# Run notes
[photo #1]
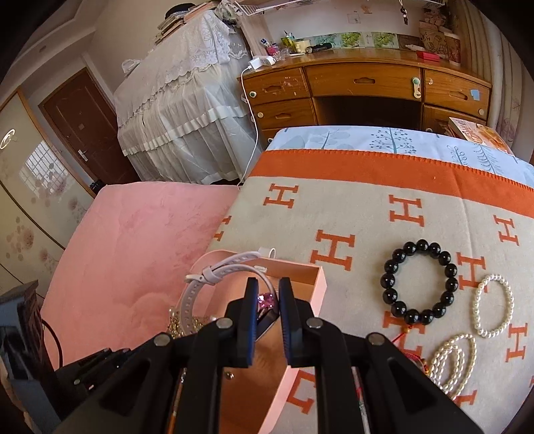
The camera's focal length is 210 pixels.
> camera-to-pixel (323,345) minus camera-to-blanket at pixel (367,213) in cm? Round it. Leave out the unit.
-16
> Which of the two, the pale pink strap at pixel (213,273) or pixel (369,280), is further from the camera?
pixel (369,280)
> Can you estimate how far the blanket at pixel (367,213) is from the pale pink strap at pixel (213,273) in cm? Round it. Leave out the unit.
19
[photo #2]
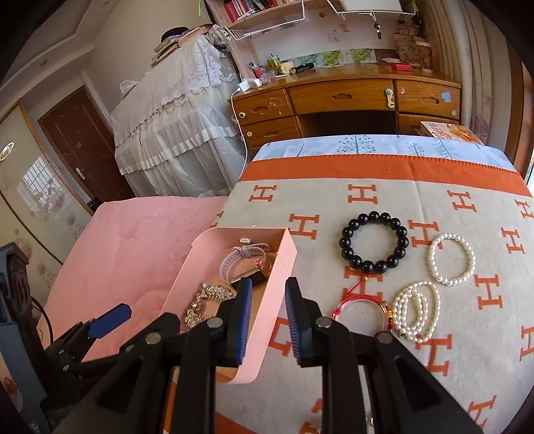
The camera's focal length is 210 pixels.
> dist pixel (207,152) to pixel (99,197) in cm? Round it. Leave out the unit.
226
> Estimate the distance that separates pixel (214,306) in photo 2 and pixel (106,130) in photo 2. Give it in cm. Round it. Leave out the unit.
336
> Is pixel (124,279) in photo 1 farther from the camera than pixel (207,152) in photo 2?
no
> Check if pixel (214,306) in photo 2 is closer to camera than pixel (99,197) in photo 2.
yes
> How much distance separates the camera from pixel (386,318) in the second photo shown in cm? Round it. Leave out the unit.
17
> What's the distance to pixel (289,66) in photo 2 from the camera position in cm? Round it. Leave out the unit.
97
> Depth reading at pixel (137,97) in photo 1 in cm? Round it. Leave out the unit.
112
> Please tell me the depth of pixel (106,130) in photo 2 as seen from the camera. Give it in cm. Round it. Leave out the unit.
206
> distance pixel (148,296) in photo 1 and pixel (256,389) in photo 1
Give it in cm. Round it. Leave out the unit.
42
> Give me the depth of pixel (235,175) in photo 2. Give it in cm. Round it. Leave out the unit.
124
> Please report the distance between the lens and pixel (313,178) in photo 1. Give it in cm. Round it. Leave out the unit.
29
